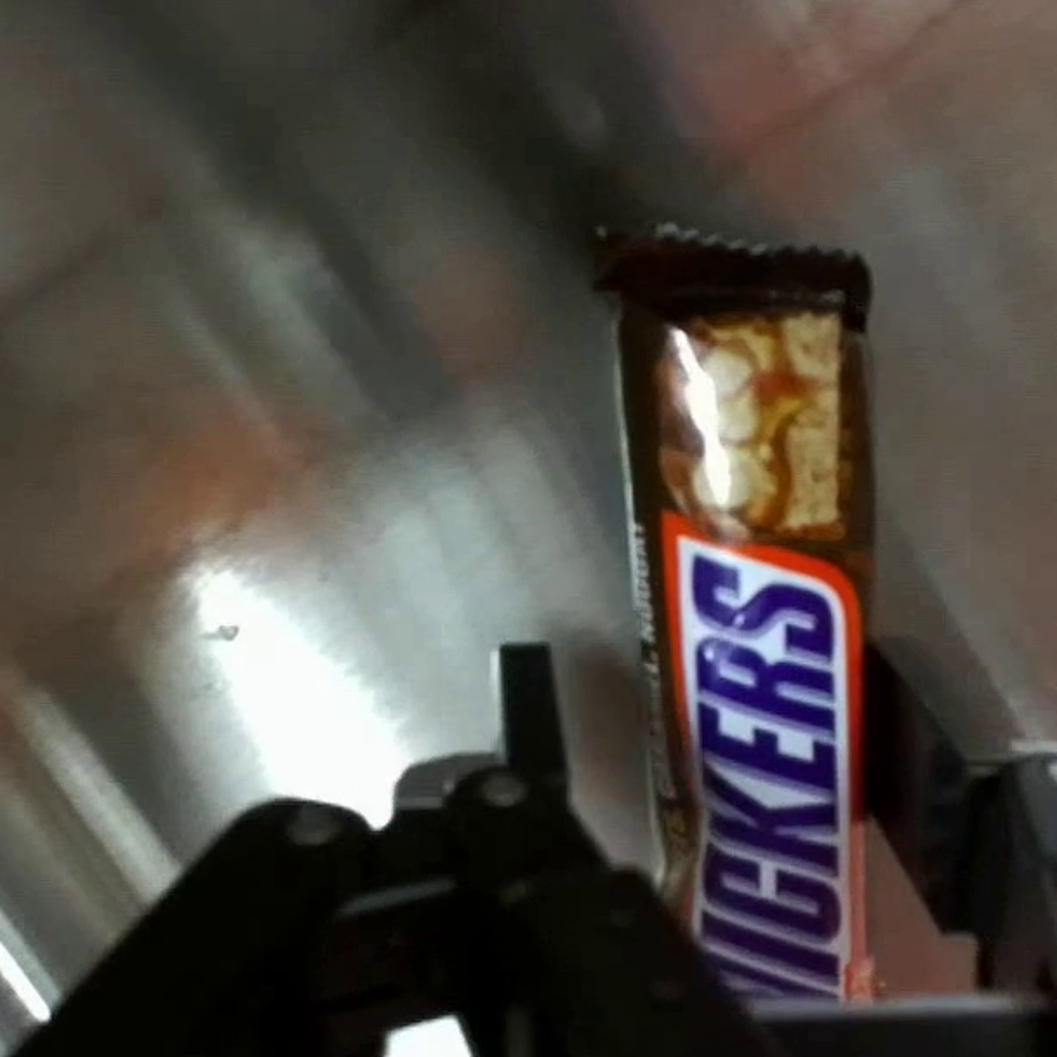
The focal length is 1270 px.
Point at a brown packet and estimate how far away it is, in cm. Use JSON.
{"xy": [743, 315], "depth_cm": 15.4}
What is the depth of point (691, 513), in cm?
15.8
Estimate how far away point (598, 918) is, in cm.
9.6
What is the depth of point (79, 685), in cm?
19.0
